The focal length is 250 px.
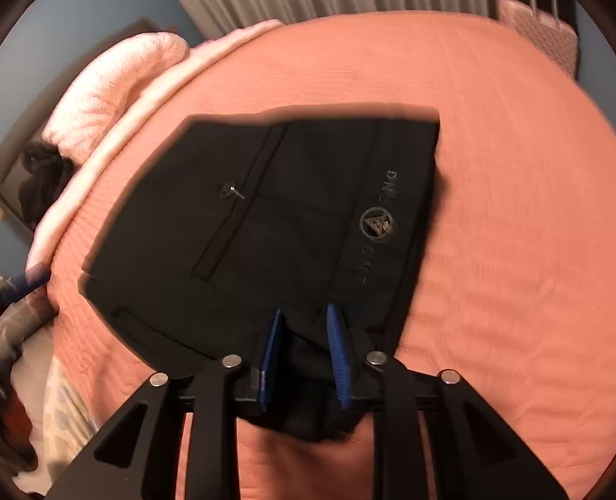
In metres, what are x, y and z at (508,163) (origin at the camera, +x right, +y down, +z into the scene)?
(0.216, -0.094, 0.187)

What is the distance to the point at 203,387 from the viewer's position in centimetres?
6.4

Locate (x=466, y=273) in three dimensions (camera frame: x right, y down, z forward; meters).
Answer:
(0.115, 0.016, 0.151)

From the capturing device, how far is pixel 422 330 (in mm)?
142

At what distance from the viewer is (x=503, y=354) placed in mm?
113

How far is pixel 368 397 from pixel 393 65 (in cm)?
52.0

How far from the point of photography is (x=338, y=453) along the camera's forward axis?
4.56 inches

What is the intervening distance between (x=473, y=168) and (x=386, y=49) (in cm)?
45.9

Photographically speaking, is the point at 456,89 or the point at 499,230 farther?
the point at 456,89

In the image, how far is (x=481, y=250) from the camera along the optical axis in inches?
6.17

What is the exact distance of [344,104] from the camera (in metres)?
0.311

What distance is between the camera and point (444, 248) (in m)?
0.166

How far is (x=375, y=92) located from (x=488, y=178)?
226mm

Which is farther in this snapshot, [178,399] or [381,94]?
[381,94]

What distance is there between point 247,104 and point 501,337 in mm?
524

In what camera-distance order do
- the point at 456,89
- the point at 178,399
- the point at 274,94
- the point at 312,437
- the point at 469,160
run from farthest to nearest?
the point at 274,94
the point at 456,89
the point at 469,160
the point at 312,437
the point at 178,399

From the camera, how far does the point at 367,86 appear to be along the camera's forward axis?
328 millimetres
